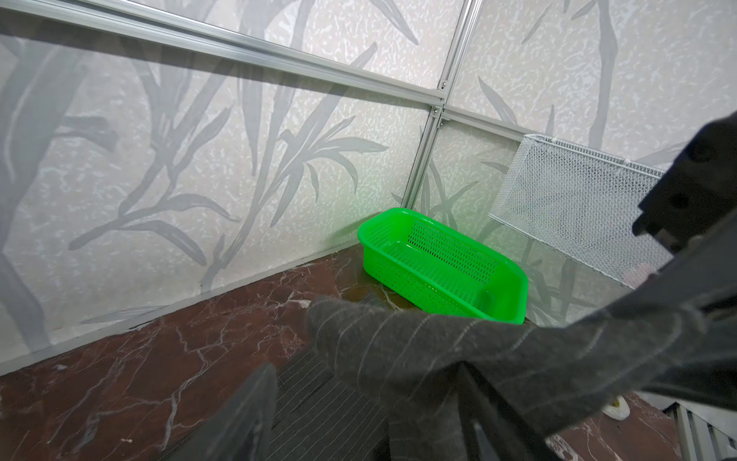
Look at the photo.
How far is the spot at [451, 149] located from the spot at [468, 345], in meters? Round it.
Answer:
0.74 meters.
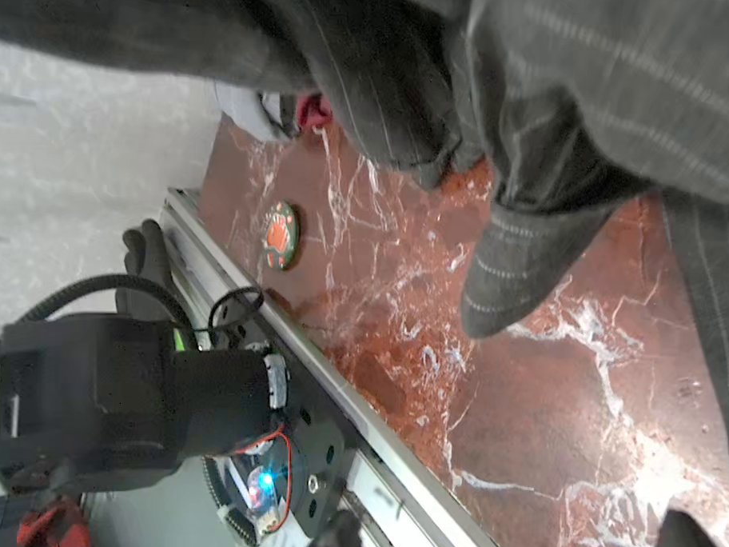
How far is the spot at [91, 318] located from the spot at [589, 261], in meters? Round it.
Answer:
0.26 meters.
